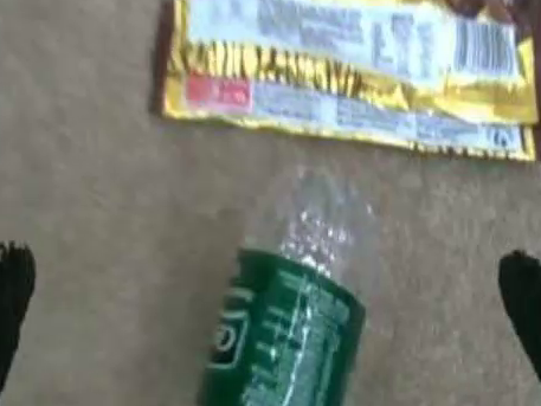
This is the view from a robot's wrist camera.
Question: Along the viewing direction, how far away is the spot at pixel (231, 398)? A rough figure will do. Tell me briefly.
Answer: Roughly 0.23 meters from the viewpoint.

Question: Taking 0.16 meters as the threshold, is the spot at pixel (400, 89) beyond it from the camera?
Answer: Yes.

Question: How far does the camera sit from the gold wrapper seen at (353, 71)? A rough figure will do. Tell me briefly.
Answer: I'd say 0.33 meters.

Question: Which is the far one, the spot at pixel (137, 405) or the spot at pixel (326, 37)? Tell me briefly.
Answer: The spot at pixel (326, 37) is deeper.

Question: How far would I have to move to get from the gold wrapper seen at (353, 71) to the spot at pixel (326, 37) in a straight line? A rough figure will do. Tell me briefly.
Answer: It comes to 0.02 meters.

Question: distance camera the spot at pixel (276, 146)
A rough figure will do. Tell me briefly.
Answer: Maybe 0.32 meters.

Question: How far do you reckon the spot at pixel (231, 398) is from the spot at pixel (371, 130)? A rough figure will do. Tell me briefly.
Answer: Around 0.15 meters.

Question: How far does the camera sit from the spot at pixel (371, 130)? A rough figure will do. Tell me briefly.
Answer: Looks like 0.33 meters.

